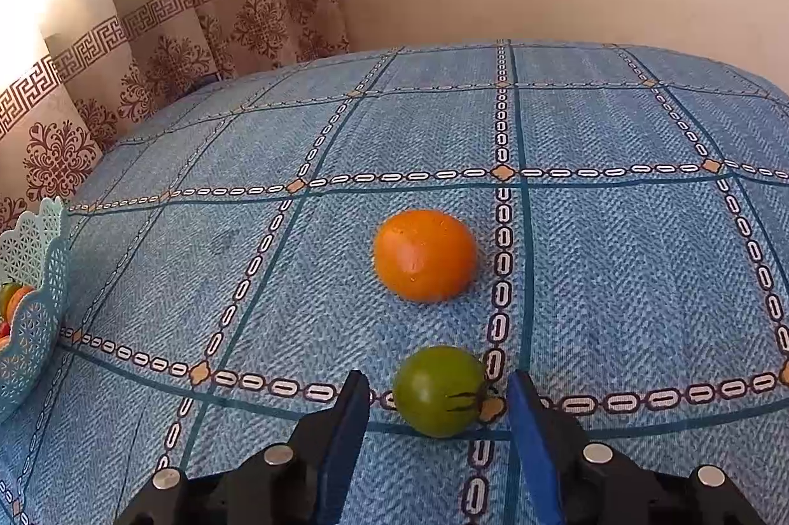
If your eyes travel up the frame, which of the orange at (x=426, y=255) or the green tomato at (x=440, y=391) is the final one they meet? The orange.
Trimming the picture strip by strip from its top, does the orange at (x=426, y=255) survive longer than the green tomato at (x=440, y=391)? No.
